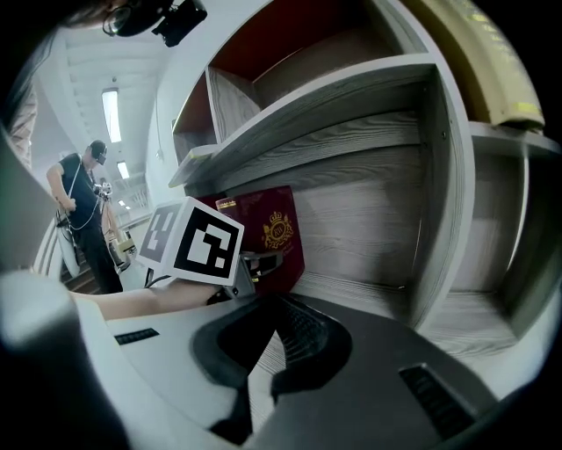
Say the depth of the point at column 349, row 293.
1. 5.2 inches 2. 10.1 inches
2
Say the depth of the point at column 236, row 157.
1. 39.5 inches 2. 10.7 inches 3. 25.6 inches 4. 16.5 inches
2
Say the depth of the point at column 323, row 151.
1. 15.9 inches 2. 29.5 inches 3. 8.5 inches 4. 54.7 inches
3
